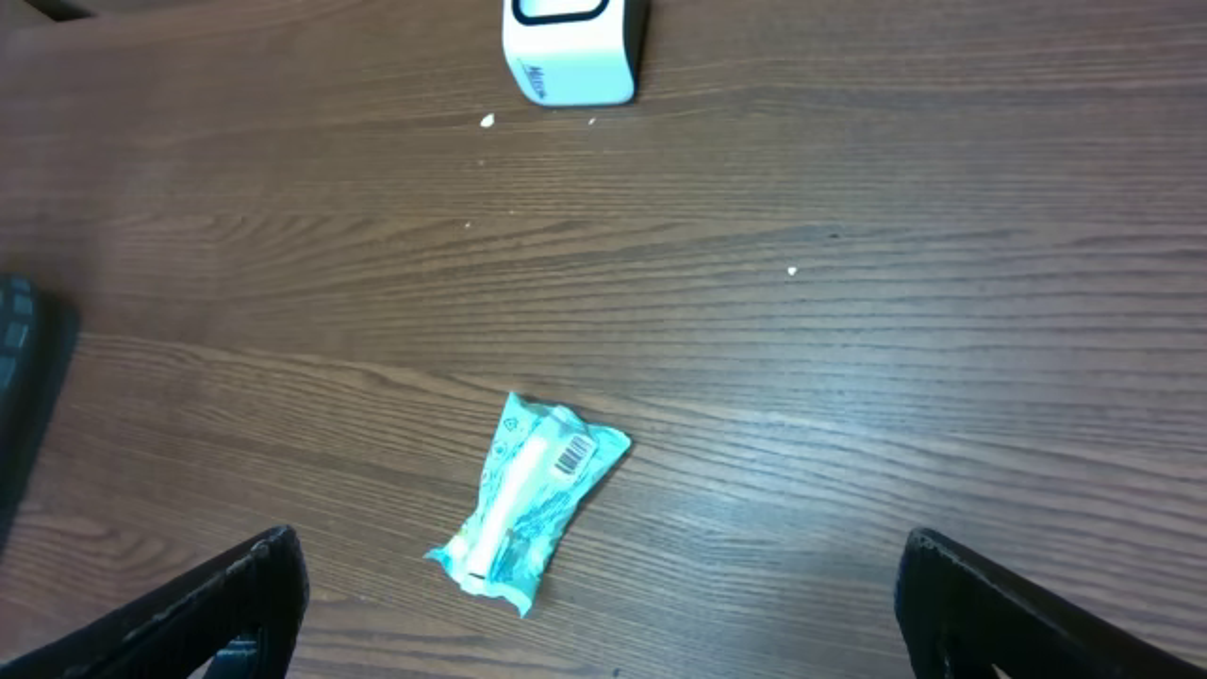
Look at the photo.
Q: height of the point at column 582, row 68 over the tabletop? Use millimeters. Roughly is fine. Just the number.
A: 39
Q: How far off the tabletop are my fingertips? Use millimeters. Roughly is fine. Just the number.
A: 281
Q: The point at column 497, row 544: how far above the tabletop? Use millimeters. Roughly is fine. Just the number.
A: 44
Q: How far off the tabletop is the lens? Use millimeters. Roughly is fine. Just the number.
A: 376
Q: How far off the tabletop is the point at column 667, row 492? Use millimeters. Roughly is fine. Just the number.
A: 0
